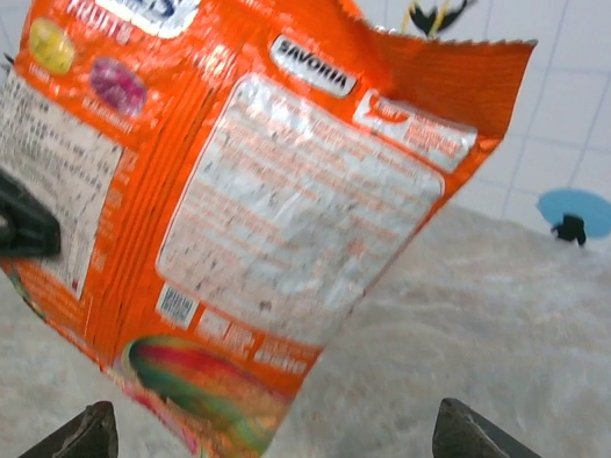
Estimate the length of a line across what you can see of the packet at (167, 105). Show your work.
Actual span ≈ 11.9 cm
Opposite edges: (31, 3), (386, 268)
Span in the image = √((386 - 31)² + (268 - 3)²) = 443 px
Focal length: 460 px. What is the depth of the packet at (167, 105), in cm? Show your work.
Depth = focal length × actual span / span in the image = 460 × 11.9 / 443 = 12.4 cm
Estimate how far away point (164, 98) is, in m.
0.116
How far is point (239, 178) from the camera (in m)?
0.115
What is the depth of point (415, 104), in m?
0.106
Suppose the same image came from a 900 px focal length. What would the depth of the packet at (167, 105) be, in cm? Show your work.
Depth = focal length × actual span / span in the image = 900 × 11.9 / 443 = 24.2 cm
